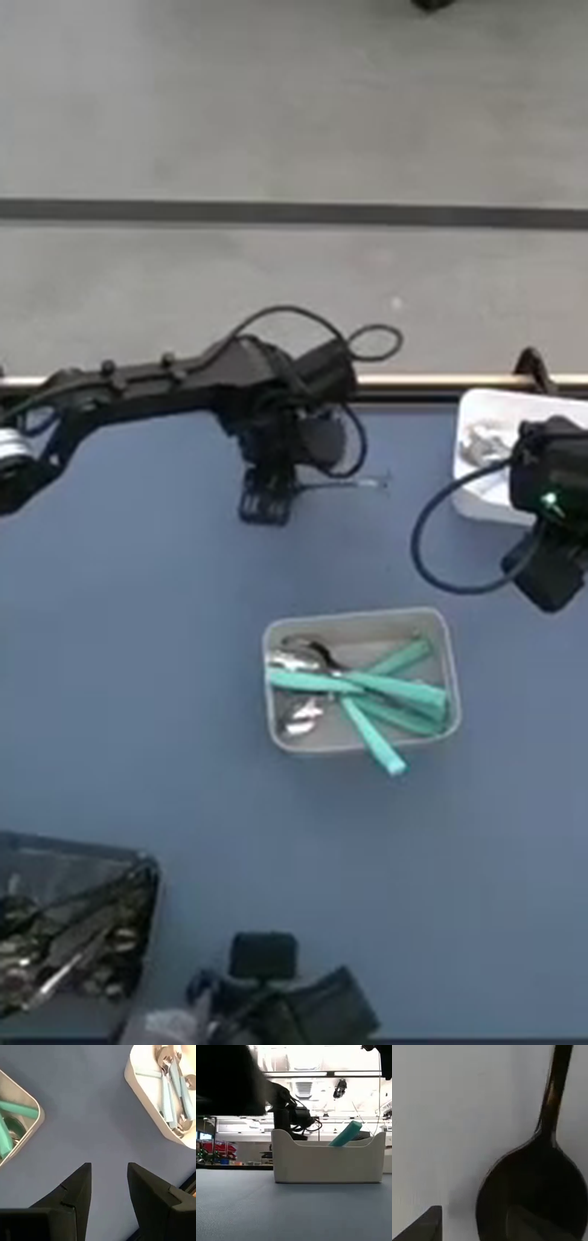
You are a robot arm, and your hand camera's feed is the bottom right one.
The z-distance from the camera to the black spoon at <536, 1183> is 10.3 centimetres.
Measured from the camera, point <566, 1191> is 10.3 centimetres away.
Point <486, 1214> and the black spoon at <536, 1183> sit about 2.1 centimetres from each other.
